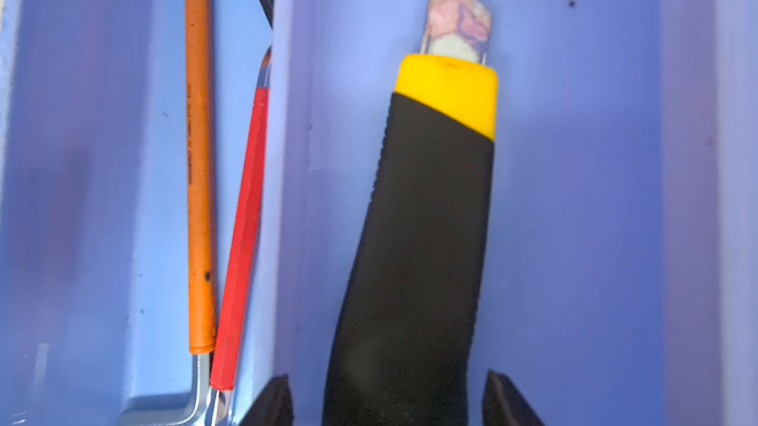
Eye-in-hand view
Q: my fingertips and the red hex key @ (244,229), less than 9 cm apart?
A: no
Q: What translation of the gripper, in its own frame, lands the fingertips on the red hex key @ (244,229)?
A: Move the gripper 6.0 cm left, 2.3 cm down and 9.4 cm forward.
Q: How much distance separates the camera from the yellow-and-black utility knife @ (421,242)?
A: That's 10.7 cm.
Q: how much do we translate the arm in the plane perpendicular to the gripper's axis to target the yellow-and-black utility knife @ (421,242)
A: About 1.2 cm right and 2.2 cm up.
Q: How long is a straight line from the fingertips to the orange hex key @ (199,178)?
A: That's about 13.2 cm.
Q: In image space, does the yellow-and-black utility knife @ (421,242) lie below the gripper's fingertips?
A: No.
